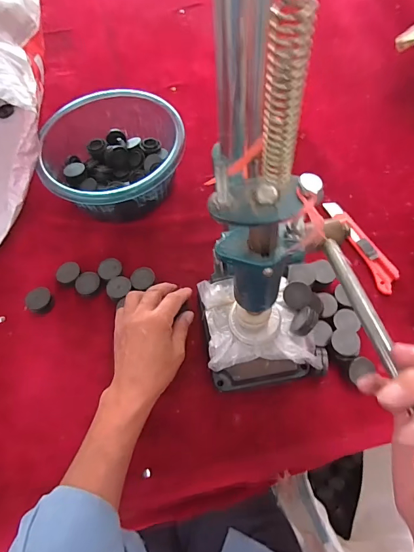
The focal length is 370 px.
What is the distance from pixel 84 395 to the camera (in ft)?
1.481

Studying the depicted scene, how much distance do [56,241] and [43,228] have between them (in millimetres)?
32

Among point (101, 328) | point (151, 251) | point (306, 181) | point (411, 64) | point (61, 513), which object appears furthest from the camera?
point (411, 64)

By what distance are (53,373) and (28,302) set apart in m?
0.103

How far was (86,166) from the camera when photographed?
23.41 inches

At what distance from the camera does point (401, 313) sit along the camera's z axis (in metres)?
0.474

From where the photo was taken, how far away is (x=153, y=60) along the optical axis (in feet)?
2.504

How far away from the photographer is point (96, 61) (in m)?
0.772

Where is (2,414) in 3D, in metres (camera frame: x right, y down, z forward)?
(-0.245, 0.166, 0.445)

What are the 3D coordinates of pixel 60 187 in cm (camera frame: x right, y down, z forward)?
(-19.7, -11.9, 50.4)

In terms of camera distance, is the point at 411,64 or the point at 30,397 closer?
the point at 30,397

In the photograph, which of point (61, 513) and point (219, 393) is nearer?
point (61, 513)

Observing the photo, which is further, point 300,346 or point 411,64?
point 411,64

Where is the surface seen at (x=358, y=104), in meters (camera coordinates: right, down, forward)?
(0.265, -0.300, 0.656)

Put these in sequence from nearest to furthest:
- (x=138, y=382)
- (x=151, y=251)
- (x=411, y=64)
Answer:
(x=138, y=382), (x=151, y=251), (x=411, y=64)

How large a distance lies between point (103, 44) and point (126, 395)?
0.736 m

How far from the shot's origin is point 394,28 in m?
0.777

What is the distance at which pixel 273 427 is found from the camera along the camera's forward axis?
424 millimetres

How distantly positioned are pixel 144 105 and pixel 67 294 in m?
0.319

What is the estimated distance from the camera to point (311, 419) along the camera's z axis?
42.4 centimetres

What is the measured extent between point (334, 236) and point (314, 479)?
0.667 meters

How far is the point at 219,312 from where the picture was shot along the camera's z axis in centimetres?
45.0

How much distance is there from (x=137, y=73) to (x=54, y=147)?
1.001 ft
